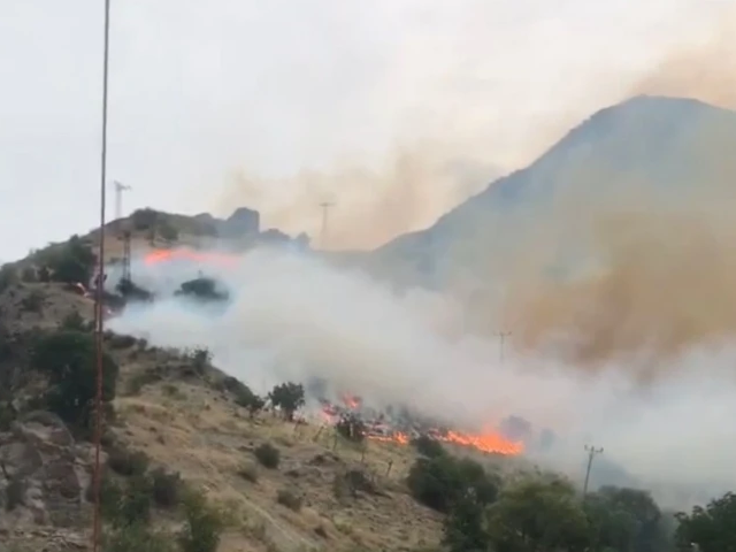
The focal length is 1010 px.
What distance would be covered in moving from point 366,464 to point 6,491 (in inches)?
1364

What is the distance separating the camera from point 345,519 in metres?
60.9

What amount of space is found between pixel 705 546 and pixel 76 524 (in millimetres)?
27143

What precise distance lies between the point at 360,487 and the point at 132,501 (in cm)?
2291

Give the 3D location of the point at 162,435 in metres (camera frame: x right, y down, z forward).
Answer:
(-13.25, 10.29, 65.07)

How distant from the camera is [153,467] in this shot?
56.2 m

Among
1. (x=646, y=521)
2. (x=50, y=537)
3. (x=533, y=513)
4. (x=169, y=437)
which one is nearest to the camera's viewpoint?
(x=50, y=537)

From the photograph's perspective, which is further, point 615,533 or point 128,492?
point 615,533

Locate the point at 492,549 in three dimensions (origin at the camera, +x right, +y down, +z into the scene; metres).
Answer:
(6.51, 14.24, 52.39)

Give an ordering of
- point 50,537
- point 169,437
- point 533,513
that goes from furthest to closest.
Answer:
point 169,437, point 533,513, point 50,537

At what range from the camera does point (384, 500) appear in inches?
2638

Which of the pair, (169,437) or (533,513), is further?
(169,437)

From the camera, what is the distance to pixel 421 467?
7260 cm

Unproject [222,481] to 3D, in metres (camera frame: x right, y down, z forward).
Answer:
(-8.65, 12.20, 59.87)

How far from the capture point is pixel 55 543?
42942 mm

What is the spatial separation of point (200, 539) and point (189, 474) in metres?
15.7

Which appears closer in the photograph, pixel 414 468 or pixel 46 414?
pixel 46 414

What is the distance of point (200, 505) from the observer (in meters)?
48.4

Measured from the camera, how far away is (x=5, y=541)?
4215 centimetres

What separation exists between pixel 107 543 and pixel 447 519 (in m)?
24.4

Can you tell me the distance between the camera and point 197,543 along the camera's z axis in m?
43.2

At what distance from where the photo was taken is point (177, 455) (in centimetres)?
6155

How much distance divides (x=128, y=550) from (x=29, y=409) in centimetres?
2326
